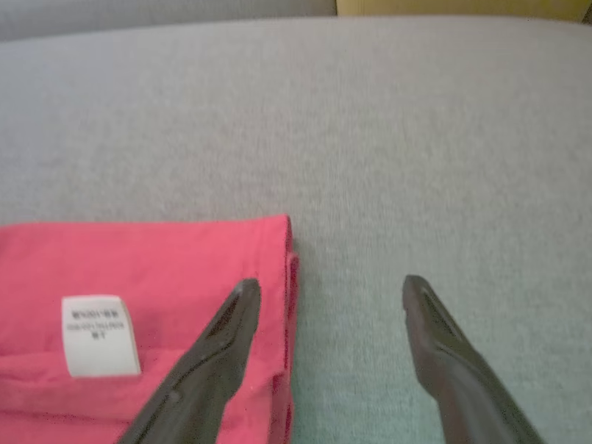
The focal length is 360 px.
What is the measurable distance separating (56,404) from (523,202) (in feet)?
0.805

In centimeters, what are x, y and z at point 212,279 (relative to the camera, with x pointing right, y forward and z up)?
(-3.7, 16.5, -2.6)

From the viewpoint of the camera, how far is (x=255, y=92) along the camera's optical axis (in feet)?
0.886

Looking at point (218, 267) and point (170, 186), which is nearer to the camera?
point (218, 267)

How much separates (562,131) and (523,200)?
7.1 centimetres

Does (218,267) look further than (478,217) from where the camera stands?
No

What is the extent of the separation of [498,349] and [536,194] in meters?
0.098

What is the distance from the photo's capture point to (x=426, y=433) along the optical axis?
14.0 centimetres

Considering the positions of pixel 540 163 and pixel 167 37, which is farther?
pixel 167 37

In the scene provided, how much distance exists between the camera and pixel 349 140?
23.4 centimetres

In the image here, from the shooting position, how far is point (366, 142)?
0.760 feet

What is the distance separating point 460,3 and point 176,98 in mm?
354

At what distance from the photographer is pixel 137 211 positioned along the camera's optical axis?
21.5 cm

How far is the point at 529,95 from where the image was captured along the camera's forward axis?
0.251 metres

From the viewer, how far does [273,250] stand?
0.166 m

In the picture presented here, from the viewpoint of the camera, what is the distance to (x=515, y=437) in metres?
0.055

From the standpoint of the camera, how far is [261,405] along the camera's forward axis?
12.9 cm

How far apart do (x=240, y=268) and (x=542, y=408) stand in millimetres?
147

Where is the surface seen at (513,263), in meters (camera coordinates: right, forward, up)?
(0.113, 0.178, -0.021)

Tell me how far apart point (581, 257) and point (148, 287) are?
8.53 inches

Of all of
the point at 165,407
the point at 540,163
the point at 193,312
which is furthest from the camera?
the point at 540,163

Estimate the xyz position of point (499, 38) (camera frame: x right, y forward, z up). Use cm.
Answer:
(17.0, 30.2, 15.3)

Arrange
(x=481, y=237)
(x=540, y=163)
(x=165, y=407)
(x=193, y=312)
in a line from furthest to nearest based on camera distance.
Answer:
(x=540, y=163) > (x=481, y=237) > (x=193, y=312) > (x=165, y=407)
